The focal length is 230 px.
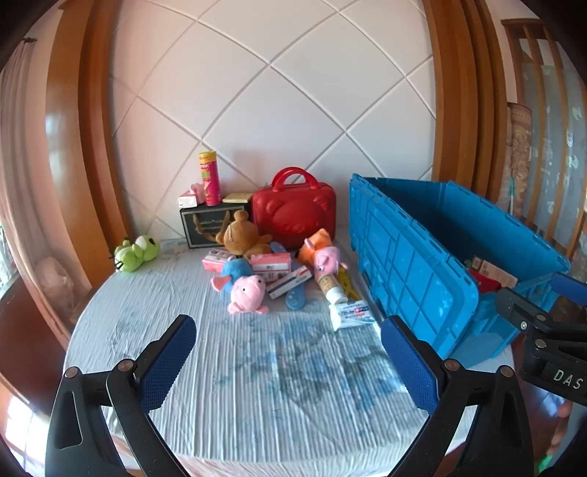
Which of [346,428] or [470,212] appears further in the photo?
[470,212]

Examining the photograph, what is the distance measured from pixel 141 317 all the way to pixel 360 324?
614 millimetres

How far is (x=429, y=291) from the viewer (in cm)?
25.9

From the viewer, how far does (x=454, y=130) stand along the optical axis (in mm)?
682

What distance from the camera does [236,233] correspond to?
678mm

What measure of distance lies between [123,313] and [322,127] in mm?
974

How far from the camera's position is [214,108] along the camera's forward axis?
28.47 inches

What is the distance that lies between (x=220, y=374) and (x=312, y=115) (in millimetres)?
894

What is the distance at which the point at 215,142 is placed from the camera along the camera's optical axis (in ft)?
2.616

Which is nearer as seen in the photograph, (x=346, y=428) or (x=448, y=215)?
(x=346, y=428)

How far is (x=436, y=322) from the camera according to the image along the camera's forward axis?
243mm

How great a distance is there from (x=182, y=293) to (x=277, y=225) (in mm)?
381

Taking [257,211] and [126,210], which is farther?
[126,210]

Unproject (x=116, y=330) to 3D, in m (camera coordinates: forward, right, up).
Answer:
(0.493, -0.505, -0.236)

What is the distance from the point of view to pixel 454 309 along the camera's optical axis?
0.681ft

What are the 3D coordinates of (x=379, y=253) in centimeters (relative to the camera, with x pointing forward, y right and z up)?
(44.3, 18.9, -0.6)

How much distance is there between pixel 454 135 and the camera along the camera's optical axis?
2.274ft

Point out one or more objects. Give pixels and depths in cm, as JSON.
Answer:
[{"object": "red bear-faced case", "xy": [293, 207], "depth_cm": 73.4}, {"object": "white wipes packet", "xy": [350, 312], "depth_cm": 53.3}, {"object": "counter", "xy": [165, 312], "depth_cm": 57.1}, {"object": "pink plush pig", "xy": [246, 292], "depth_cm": 54.0}]
